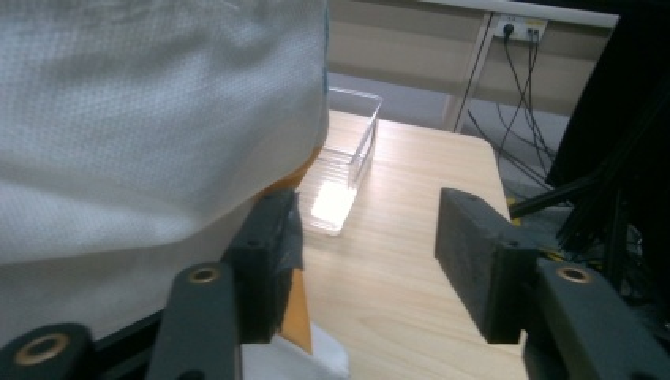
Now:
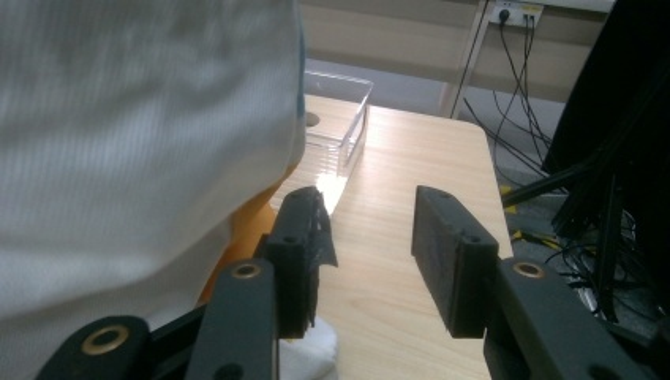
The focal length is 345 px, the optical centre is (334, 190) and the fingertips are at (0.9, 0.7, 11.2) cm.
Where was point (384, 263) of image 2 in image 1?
[394, 280]
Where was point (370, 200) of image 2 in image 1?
[379, 215]
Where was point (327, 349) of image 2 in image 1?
[341, 367]
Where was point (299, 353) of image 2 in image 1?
[318, 367]
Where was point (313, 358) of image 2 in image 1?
[331, 374]
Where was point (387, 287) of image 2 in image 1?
[397, 304]
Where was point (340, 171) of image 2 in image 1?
[350, 186]
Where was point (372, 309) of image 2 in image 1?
[382, 327]
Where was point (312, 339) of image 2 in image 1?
[323, 356]
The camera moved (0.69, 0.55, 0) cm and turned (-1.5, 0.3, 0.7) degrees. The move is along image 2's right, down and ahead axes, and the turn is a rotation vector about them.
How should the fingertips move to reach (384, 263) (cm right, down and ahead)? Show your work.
In image 1: (394, 280)
Lens distortion: small
Corrected for the turn = (394, 280) rotated by (1.5, -0.3, -0.7) degrees = (393, 270)
Parallax in x = 393 − 384 = 9 px, too small to triangulate
Depth ≈ 28.9 cm
Right of the camera = (x − centre x) × depth ÷ focal length = (384 − 334) × 28.9 ÷ 345 = 4.2 cm
Down from the camera = (y − centre y) × depth ÷ focal length = (263 − 190) × 28.9 ÷ 345 = 6.1 cm
From the fingertips = (right, down, depth) − fingertips = (4.2, 6.1, 28.9) − (0.9, 0.7, 11.2) = (3.3, 5.4, 17.7) cm
Between the fingers? no
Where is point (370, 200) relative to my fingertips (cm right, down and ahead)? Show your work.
In image 1: (379, 215)
Lens distortion: small
Corrected for the turn = (379, 215) rotated by (1.5, -0.3, -0.7) degrees = (377, 205)
Parallax in x = 377 − 370 = 7 px, too small to triangulate
Depth ≈ 35.2 cm
Right of the camera = (x − centre x) × depth ÷ focal length = (370 − 334) × 35.2 ÷ 345 = 3.7 cm
Down from the camera = (y − centre y) × depth ÷ focal length = (200 − 190) × 35.2 ÷ 345 = 1.0 cm
From the fingertips = (right, down, depth) − fingertips = (3.7, 1.0, 35.2) − (0.9, 0.7, 11.2) = (2.8, 0.3, 24.0) cm
Between the fingers? no
